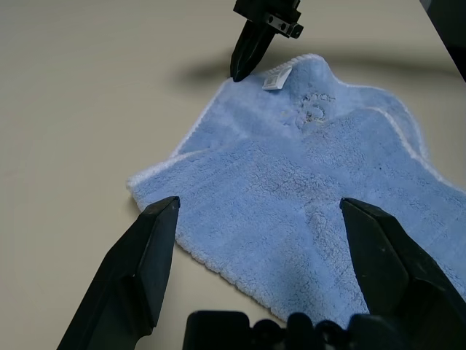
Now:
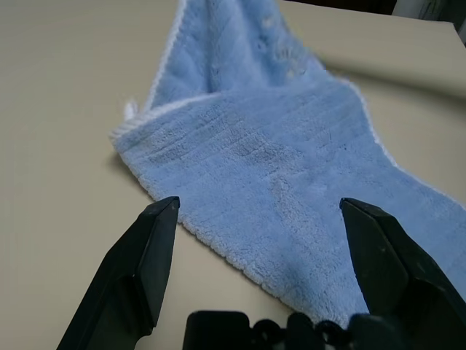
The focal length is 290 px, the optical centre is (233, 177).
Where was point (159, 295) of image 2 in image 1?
on the gripper
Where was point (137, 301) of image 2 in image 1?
on the gripper
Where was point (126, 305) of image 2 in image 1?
on the gripper
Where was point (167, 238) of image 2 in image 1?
on the gripper
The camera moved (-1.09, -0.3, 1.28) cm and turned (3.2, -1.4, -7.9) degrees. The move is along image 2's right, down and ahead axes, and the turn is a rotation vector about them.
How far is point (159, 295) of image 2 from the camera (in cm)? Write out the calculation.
In image 1: it moves with the camera, so can't triangulate
Depth by eye ≈ 9.6 cm
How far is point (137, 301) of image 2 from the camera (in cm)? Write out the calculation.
In image 1: it moves with the camera, so can't triangulate
Depth by eye ≈ 8.4 cm
